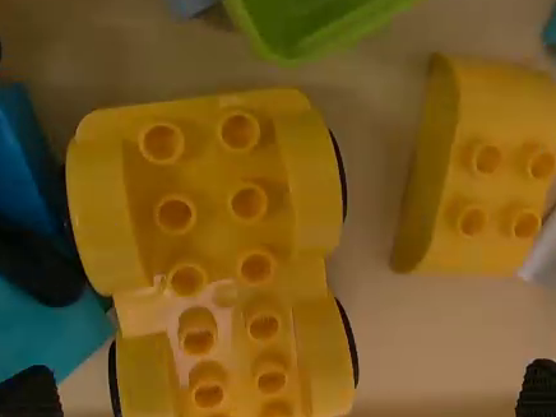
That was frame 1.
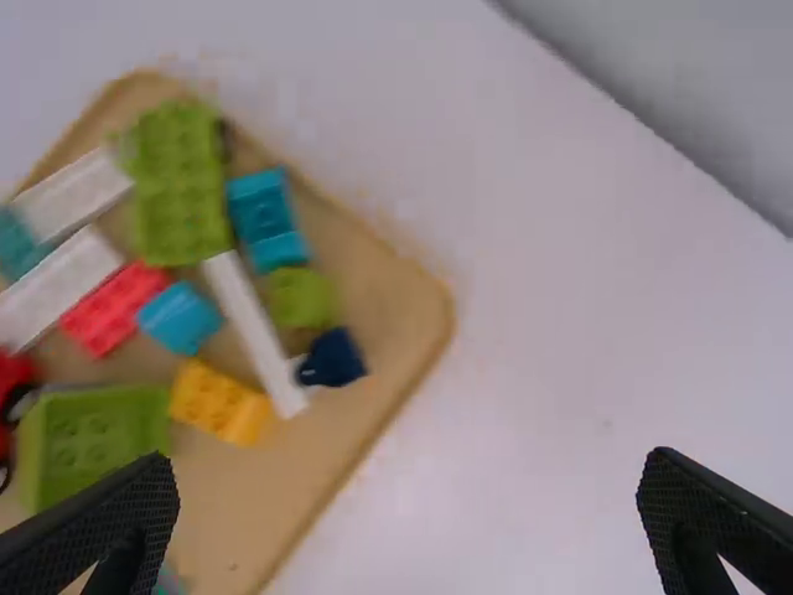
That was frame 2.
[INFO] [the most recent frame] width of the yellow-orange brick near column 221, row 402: 0.035 m
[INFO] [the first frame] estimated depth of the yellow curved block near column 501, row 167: 0.128 m
